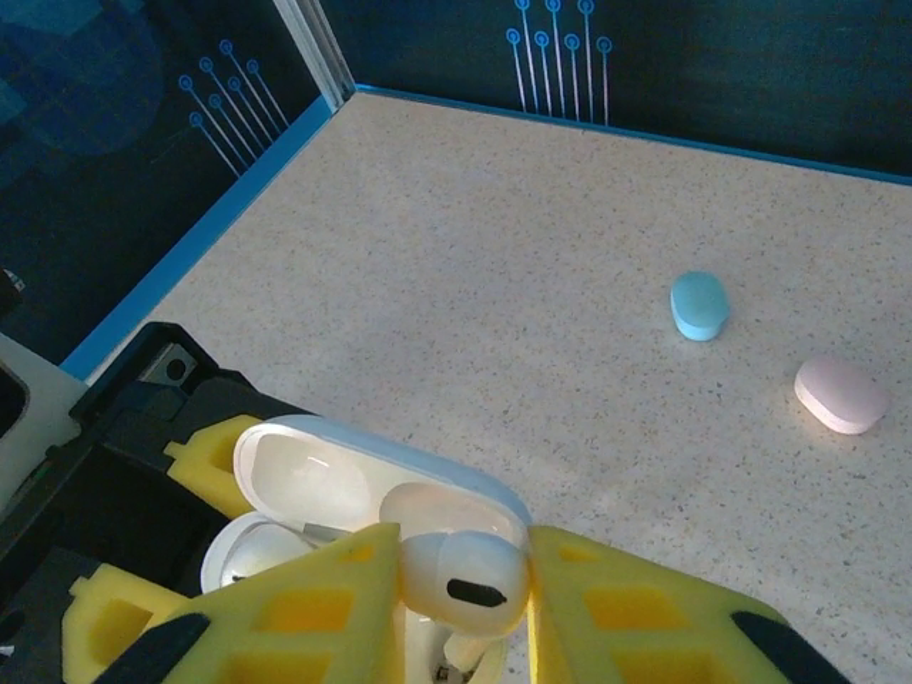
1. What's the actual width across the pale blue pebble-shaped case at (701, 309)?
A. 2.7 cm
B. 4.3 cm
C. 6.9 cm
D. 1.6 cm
B.
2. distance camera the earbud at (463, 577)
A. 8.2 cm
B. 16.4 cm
A.
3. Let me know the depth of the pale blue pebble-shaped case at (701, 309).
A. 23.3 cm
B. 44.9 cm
B.
